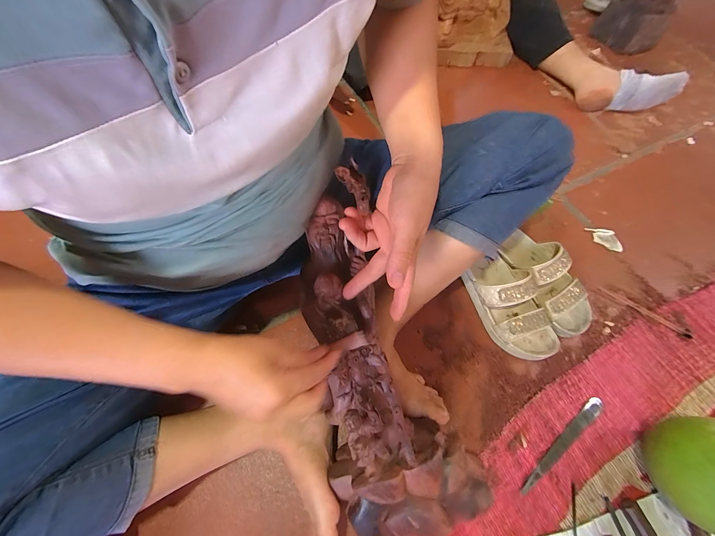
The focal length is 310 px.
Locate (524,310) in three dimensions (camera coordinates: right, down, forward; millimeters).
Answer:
(290, 73, 533)

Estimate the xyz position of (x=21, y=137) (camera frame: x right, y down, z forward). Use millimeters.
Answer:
(-155, -60, 141)

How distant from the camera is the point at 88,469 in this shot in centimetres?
28.2

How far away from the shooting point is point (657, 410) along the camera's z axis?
0.472 metres

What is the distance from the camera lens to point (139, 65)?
0.151m

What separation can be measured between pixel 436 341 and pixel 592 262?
356mm

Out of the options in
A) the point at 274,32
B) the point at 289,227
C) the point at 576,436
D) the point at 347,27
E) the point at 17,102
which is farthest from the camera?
the point at 576,436

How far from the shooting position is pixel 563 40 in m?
0.788

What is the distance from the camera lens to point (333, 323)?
0.332 metres

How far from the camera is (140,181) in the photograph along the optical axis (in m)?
0.182

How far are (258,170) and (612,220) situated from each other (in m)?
0.725

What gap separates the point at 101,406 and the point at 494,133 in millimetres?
524

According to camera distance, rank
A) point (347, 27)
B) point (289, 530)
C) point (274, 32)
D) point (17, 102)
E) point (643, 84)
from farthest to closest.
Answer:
point (643, 84) → point (289, 530) → point (347, 27) → point (274, 32) → point (17, 102)

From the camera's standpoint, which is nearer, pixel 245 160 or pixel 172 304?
pixel 245 160

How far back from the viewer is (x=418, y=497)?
1.136 ft

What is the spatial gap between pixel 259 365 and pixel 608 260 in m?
0.679

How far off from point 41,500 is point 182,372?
0.173 metres

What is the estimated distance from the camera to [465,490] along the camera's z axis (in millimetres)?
360

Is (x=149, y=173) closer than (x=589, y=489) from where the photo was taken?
Yes

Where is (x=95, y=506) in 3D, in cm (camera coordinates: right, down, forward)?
(-23.7, 21.5, 27.6)

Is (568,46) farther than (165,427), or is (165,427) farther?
(568,46)

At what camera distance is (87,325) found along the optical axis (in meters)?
0.229

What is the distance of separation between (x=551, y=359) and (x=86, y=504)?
2.021ft
